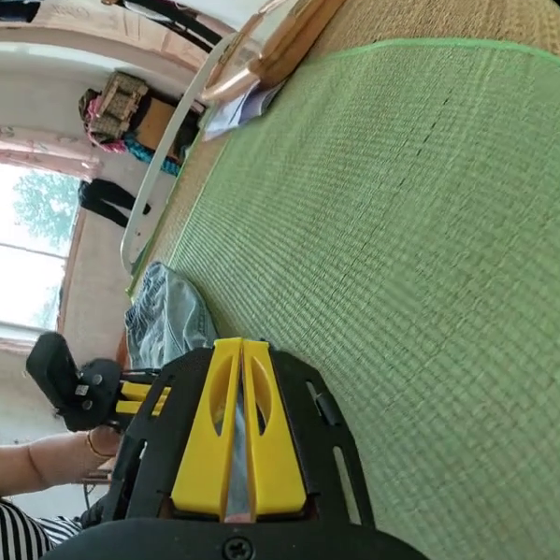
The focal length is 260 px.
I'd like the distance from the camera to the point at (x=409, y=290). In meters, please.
0.200 m

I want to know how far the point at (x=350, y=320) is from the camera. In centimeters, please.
23.3 cm

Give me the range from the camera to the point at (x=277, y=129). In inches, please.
17.5 in

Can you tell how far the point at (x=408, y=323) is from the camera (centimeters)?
19.2 cm

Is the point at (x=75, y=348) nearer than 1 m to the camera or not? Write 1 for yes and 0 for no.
0

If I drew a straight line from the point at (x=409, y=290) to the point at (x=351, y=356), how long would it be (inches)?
2.9 in

